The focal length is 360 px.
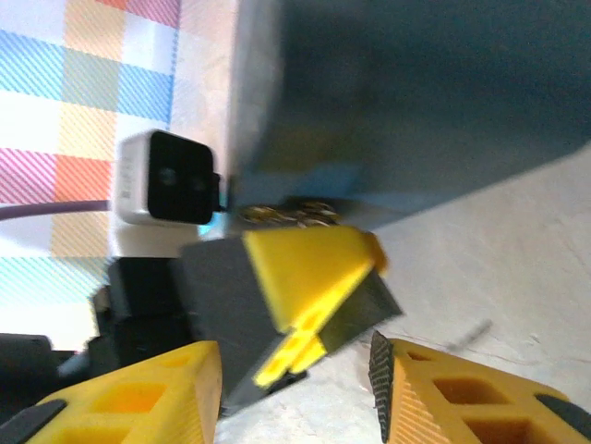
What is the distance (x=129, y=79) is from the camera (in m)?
0.654

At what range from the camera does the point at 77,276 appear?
64.9 centimetres

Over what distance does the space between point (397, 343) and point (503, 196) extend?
10.9 cm

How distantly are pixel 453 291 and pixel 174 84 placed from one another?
1.901 feet

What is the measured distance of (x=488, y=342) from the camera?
0.529ft

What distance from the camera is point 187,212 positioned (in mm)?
173

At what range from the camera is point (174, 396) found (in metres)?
0.064

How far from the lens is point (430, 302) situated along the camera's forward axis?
0.187 metres

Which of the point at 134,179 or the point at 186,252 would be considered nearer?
the point at 186,252

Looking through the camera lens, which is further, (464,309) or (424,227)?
(424,227)

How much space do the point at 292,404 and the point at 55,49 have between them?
0.651 m

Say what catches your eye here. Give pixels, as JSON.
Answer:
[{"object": "tin", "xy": [416, 83]}]

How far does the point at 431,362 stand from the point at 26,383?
167mm

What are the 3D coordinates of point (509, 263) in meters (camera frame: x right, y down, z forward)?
(0.094, 0.017, 0.156)

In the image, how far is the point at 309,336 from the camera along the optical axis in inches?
4.76

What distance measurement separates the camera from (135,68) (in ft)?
2.154

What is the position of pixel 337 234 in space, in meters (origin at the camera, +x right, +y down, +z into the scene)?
(0.016, 0.004, 0.122)

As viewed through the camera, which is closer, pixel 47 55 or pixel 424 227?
pixel 424 227
